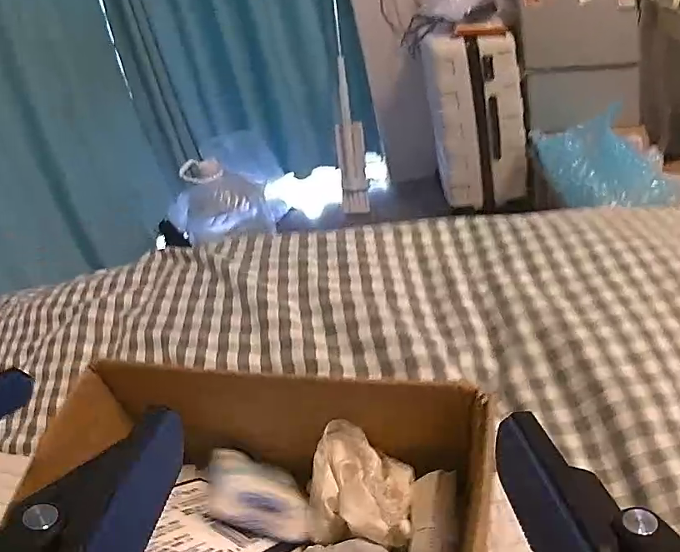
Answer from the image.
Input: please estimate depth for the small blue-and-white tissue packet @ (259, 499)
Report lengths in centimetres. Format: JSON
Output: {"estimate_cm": 23}
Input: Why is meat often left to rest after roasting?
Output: Resting lets the juices settle back through the meat so it stays moist when sliced.
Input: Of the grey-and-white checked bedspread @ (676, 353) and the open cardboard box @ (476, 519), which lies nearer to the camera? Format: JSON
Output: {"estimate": "open cardboard box"}
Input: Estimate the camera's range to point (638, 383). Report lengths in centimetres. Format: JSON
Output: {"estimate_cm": 28}
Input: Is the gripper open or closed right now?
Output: The gripper is open.
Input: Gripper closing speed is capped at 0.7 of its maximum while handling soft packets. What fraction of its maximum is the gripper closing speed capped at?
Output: 0.7 of maximum
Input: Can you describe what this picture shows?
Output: A gripper is held over an open cardboard box of small items on a checked bed, with teal curtains and luggage in the background.
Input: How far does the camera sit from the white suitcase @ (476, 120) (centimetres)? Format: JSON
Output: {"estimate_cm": 148}
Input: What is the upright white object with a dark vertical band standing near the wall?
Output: It is a suitcase.
